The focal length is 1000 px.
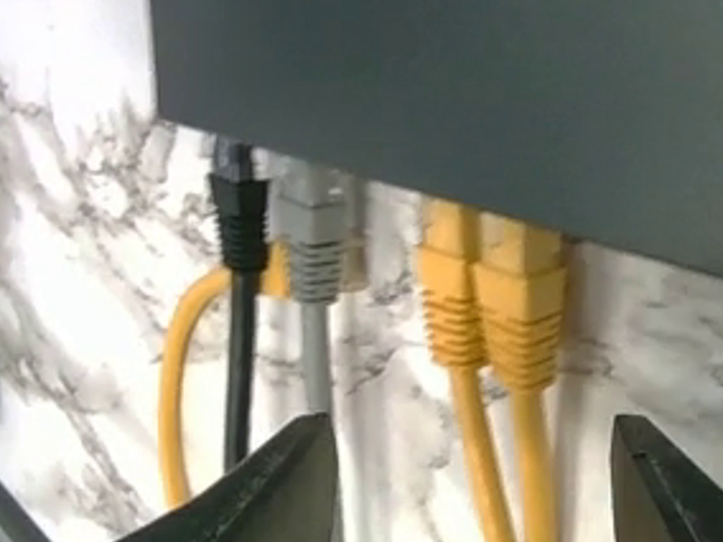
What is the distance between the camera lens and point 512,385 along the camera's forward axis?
0.167 m

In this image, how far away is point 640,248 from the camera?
121mm

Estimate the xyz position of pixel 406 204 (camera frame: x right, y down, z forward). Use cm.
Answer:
(1.0, -1.3, 20.5)

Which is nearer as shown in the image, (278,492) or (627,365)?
(278,492)

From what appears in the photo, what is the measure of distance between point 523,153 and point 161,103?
0.112m

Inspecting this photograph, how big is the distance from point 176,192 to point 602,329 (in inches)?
6.18

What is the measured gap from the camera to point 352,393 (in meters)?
0.237

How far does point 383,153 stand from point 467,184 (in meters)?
0.021

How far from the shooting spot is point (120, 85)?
0.306 m

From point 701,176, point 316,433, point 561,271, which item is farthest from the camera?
point 561,271

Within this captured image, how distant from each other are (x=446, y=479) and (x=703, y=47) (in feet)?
0.414

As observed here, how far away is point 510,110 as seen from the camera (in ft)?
0.444

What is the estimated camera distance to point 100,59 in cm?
31.4

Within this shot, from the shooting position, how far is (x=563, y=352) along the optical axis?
175 mm

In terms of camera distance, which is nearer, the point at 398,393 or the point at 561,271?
the point at 561,271

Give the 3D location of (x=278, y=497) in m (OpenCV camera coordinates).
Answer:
(-0.009, 0.026, 0.114)

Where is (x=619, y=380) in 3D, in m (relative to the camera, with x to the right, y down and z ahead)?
(0.044, 0.019, 0.165)

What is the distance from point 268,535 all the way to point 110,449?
290mm

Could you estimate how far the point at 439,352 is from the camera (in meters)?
0.176

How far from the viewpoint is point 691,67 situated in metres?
0.111

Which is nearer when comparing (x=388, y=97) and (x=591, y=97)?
(x=591, y=97)

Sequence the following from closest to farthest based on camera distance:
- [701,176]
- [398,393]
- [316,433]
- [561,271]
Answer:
[701,176]
[316,433]
[561,271]
[398,393]

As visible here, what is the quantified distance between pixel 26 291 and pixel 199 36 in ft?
0.826
